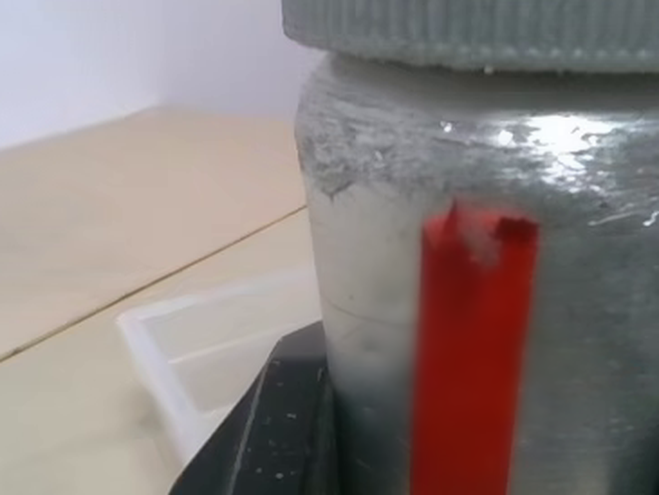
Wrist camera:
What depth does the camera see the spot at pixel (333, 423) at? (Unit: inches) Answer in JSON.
{"result_in": 2.9}

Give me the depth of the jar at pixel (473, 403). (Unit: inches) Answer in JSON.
{"result_in": 2.3}

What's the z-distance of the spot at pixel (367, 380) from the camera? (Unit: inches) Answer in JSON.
{"result_in": 2.7}

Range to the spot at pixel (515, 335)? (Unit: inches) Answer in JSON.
{"result_in": 2.2}

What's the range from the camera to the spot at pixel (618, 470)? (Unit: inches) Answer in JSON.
{"result_in": 2.5}

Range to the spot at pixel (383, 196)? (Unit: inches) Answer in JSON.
{"result_in": 2.4}

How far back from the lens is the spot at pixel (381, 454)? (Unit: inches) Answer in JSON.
{"result_in": 2.8}

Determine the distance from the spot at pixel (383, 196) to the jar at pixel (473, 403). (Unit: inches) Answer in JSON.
{"result_in": 0.8}

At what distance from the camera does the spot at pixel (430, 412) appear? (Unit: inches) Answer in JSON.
{"result_in": 2.4}

